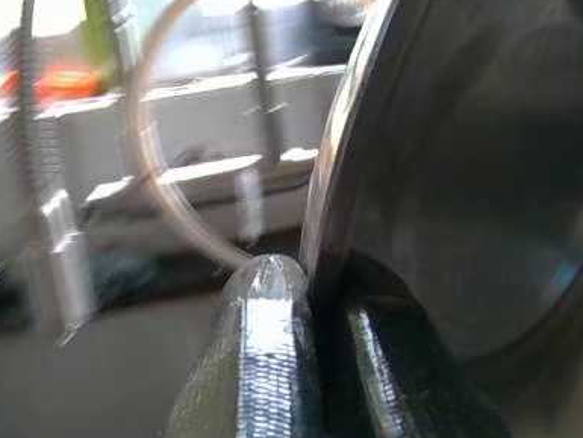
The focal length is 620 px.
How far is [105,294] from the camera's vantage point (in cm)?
42.6

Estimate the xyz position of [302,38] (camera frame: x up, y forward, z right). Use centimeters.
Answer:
(15.4, 51.8, 0.9)

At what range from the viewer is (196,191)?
428mm

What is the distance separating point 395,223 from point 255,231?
34.9 cm

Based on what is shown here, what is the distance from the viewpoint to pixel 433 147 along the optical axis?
0.131 meters

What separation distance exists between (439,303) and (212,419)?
0.101 m

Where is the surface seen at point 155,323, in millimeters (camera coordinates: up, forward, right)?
(-77, 441, -101)

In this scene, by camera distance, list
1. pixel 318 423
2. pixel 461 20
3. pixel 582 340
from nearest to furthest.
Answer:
pixel 318 423 < pixel 461 20 < pixel 582 340

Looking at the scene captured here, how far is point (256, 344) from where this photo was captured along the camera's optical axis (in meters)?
0.067

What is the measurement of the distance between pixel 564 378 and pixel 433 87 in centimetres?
11.6

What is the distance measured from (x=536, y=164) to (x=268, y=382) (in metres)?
0.124

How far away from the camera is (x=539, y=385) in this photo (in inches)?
7.34

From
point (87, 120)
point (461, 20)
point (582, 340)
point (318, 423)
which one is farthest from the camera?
point (87, 120)

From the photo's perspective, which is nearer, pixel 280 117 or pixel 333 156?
pixel 333 156

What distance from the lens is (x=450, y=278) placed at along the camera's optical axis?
0.152 meters

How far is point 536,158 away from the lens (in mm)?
161

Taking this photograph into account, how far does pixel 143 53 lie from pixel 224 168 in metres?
0.096

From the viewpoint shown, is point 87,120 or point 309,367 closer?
point 309,367

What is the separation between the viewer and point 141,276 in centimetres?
43.7

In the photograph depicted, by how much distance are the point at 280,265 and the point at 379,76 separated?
0.092 ft

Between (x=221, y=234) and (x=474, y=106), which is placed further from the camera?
(x=221, y=234)

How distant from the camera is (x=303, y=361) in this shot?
6.7cm

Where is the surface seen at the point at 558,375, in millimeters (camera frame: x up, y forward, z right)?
(-48, 190, 83)
